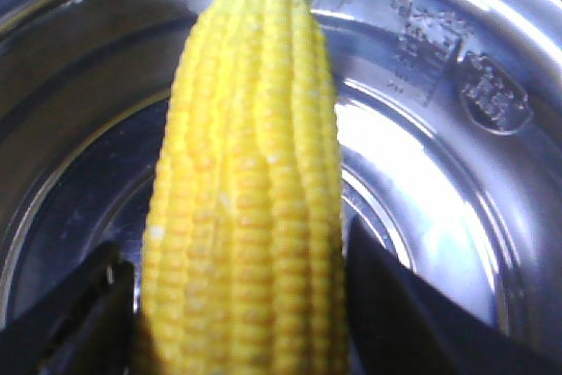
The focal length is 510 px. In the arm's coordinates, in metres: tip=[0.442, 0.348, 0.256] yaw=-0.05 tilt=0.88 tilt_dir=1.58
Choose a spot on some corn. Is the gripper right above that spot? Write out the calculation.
Corn: pixel (243, 313)
Going straight down, the gripper lands at: (240, 277)
Gap right in the picture ≈ 0.002 m
Gap up in the picture ≈ -0.013 m
Picture right, in the arm's axes = (cos(yaw), sin(yaw)) = (cos(-0.05), sin(-0.05)) = (0.999, -0.050)
Picture up, in the arm's axes = (-sin(yaw), cos(yaw)) = (0.050, 0.999)
Move = gap right * picture right + gap up * picture up = 0.002 * (0.999, -0.050) + (-0.013) * (0.050, 0.999) = (0.001, -0.013) m
Goal = tip + move = (0.442, 0.348) + (0.001, -0.013) = (0.443, 0.335) m
Distance to move = sqrt(0.001^2 + (-0.013)^2) = 0.013 m
Lined up (within 0.02 m)? 0.013 < 0.02, so yes
